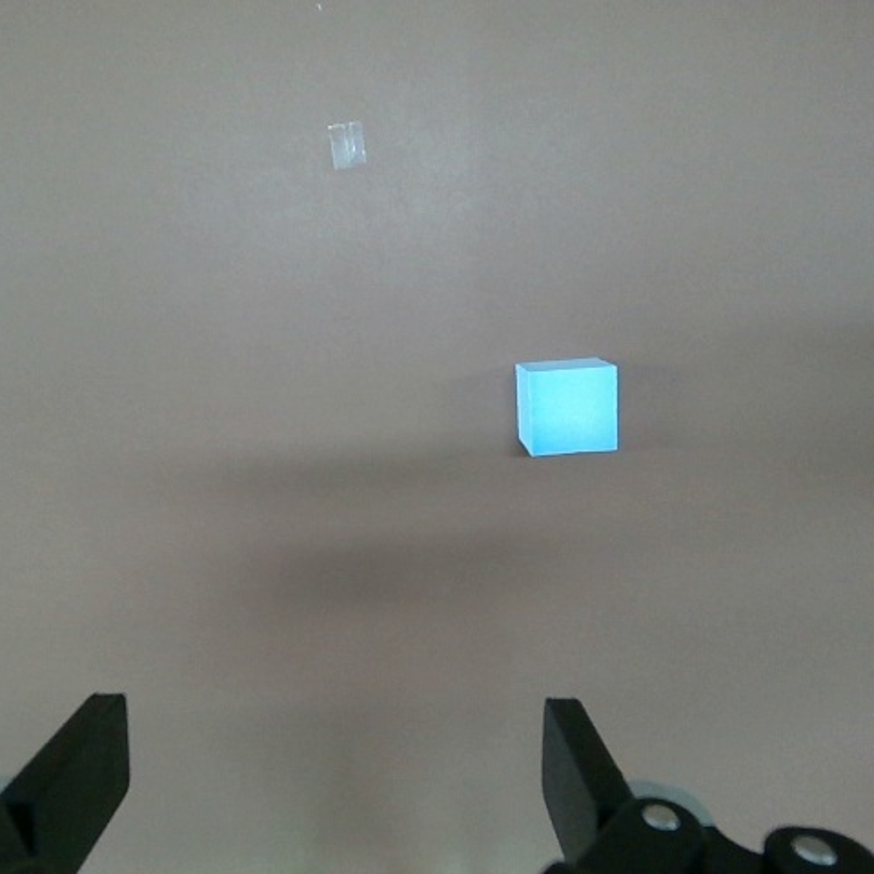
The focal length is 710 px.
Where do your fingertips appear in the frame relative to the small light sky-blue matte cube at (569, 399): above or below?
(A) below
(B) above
A
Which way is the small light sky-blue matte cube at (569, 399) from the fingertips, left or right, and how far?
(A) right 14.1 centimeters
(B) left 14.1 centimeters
A
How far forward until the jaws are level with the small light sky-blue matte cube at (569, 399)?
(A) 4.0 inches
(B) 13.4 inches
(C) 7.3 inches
B
